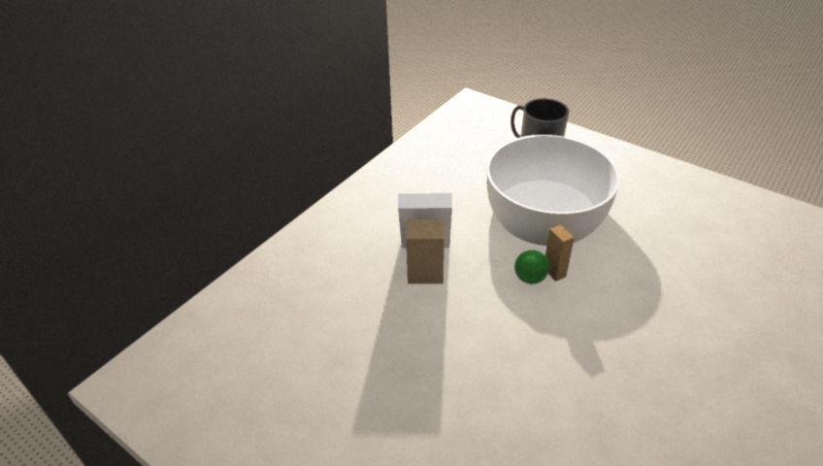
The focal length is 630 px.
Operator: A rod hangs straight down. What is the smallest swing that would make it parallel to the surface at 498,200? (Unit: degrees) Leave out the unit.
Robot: 3
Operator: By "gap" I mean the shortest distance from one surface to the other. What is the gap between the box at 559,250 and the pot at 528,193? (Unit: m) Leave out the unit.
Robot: 0.02
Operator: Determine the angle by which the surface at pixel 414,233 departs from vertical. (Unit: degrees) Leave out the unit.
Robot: 89
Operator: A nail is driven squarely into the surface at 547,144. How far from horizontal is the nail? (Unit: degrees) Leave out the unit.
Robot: 2
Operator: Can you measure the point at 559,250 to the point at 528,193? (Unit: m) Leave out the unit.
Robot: 0.23
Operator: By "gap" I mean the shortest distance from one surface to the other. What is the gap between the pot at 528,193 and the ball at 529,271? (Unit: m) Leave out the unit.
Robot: 0.04
